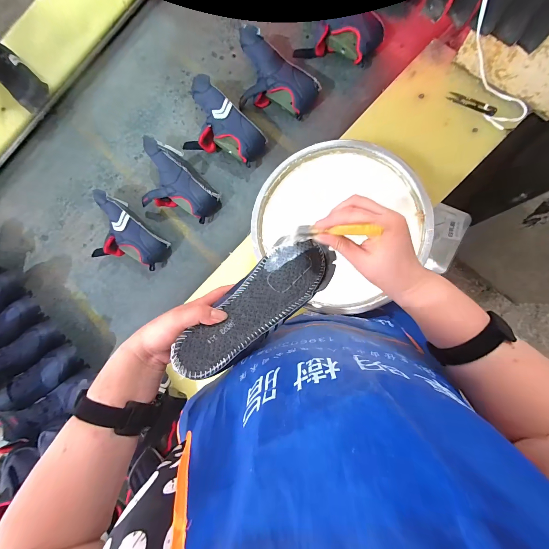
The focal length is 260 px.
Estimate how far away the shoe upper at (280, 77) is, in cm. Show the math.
Endpoints: (243, 25), (300, 118)
True span ≈ 28.0 cm
Span in pixels = sqrt((300 - 243)^2 + (118 - 25)^2) = 109 px
Distance = focal length * true span / span in pixels = 260 * 28.0 / 109 = 66.8 cm
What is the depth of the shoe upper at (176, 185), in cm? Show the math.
Endpoints: (144, 136), (202, 224)
True span ≈ 27.6 cm
Span in pixels = sqrt((202 - 144)^2 + (224 - 136)^2) = 105 px
Distance = focal length * true span / span in pixels = 260 * 27.6 / 105 = 68.3 cm
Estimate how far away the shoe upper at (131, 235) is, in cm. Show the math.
Endpoints: (92, 191), (168, 257)
True span ≈ 26.8 cm
Span in pixels = sqrt((168 - 92)^2 + (257 - 191)^2) = 101 px
Distance = focal length * true span / span in pixels = 260 * 26.8 / 101 = 69.0 cm
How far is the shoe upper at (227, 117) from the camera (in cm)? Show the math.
Endpoints: (195, 76), (256, 160)
True span ≈ 26.9 cm
Span in pixels = sqrt((256 - 195)^2 + (160 - 76)^2) = 104 px
Distance = focal length * true span / span in pixels = 260 * 26.9 / 104 = 67.2 cm
